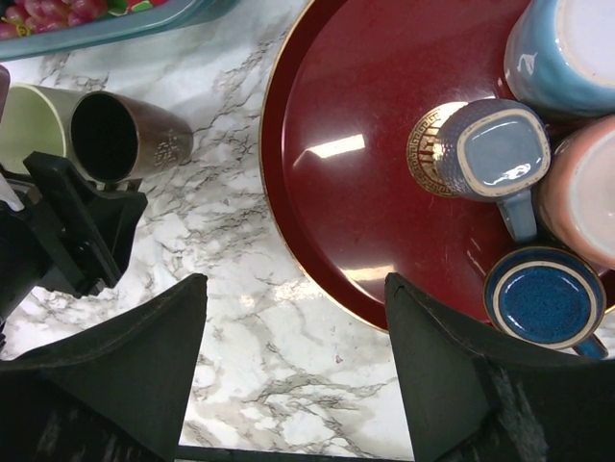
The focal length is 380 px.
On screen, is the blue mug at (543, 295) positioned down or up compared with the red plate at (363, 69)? down
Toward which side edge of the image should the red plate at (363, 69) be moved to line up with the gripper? left
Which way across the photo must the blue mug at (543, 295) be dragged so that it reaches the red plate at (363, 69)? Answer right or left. left
